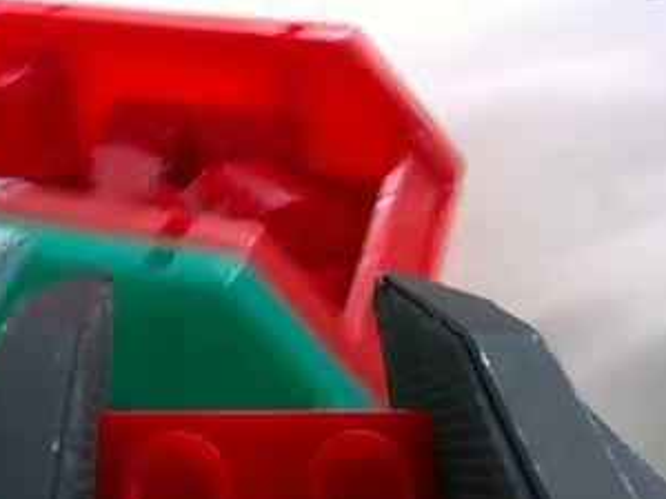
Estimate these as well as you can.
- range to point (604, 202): 0.346 m
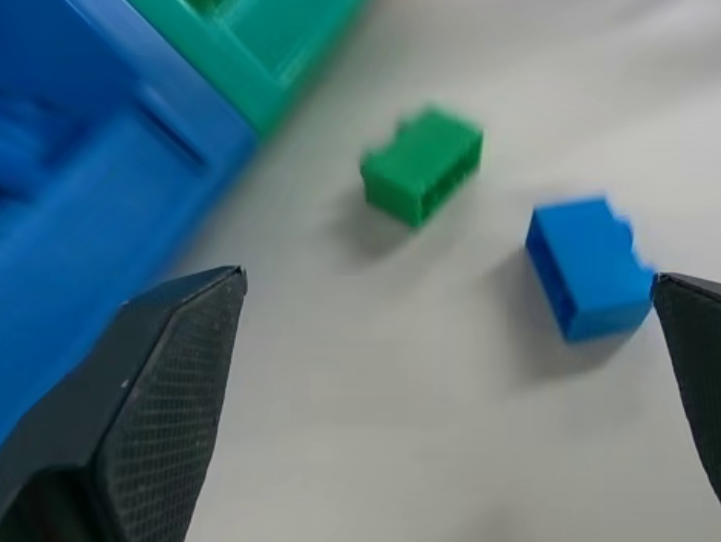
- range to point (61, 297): 0.122 m
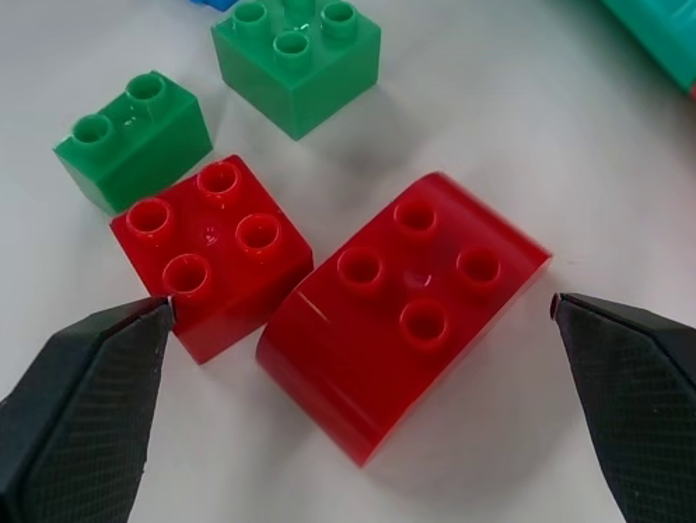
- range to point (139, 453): 0.082 m
